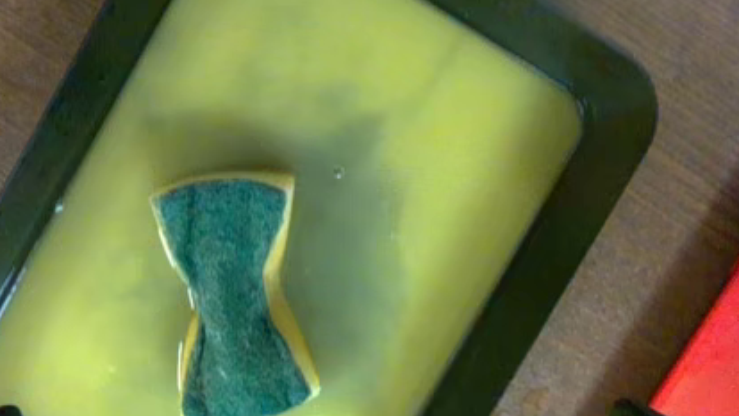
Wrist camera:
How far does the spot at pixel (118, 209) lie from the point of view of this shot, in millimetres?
225

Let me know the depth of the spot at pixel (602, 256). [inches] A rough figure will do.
10

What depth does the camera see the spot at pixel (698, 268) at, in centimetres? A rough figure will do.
27

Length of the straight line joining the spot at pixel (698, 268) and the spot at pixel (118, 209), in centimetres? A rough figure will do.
25

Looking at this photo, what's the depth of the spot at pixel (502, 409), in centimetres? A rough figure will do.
26

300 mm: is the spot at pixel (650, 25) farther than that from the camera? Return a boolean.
False

